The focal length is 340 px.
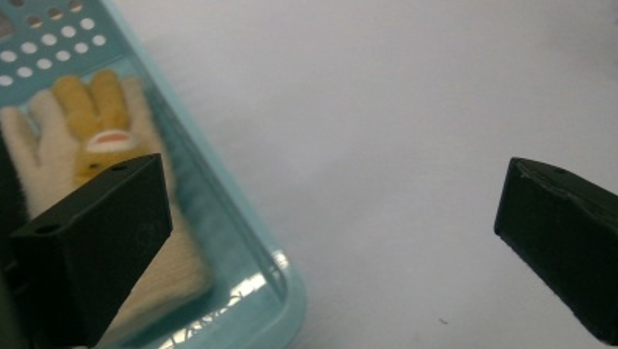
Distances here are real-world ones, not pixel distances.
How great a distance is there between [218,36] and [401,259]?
247 millimetres

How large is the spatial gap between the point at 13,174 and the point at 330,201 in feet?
0.666

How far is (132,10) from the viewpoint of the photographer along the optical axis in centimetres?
32.7

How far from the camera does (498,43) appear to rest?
11.84 inches

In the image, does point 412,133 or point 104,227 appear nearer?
point 104,227

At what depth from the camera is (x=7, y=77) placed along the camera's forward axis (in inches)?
10.23

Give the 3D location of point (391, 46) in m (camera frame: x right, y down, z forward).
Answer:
(0.074, -0.114, 0.302)

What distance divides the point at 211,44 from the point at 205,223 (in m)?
0.170

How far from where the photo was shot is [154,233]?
0.085m

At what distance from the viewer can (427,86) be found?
0.918 feet

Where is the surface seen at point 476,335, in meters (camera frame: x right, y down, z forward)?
(0.097, 0.093, 0.194)

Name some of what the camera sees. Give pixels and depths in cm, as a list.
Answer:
- cream-and-yellow glove (80,138): 20.2 cm

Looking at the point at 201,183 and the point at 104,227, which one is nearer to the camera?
the point at 104,227

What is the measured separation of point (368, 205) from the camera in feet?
0.762

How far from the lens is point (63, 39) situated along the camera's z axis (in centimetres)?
26.5

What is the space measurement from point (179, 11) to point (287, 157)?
0.195 meters

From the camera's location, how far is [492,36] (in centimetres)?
30.4
